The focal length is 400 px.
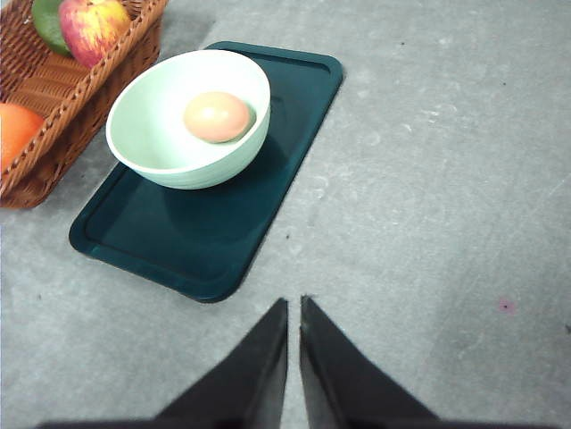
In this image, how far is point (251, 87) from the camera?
0.341 meters

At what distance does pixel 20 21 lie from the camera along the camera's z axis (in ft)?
1.471

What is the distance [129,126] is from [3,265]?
0.164 metres

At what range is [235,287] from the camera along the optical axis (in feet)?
0.981

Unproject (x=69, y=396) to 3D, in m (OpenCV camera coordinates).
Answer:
(-0.156, 0.127, 0.281)

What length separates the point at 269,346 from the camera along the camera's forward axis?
9.2cm

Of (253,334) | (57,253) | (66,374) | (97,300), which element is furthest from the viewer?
(57,253)

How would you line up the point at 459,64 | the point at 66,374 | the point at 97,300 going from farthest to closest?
the point at 459,64, the point at 97,300, the point at 66,374

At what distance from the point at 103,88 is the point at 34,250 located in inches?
6.36

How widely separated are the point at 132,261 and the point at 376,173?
209 millimetres

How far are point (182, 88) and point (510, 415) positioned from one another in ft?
1.137

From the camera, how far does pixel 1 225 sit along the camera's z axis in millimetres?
372

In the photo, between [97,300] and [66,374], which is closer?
[66,374]

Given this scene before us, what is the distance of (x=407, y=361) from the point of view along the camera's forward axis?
0.848 feet

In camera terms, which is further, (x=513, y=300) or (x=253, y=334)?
(x=513, y=300)

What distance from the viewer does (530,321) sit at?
25.9cm

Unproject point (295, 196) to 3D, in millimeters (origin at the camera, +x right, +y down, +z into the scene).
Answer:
(2, -14, 337)

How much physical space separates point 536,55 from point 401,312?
279mm

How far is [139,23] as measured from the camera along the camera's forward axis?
393 mm

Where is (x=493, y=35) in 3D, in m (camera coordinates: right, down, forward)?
(0.196, -0.174, 0.396)

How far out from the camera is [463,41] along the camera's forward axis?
398mm

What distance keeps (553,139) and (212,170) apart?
271 mm
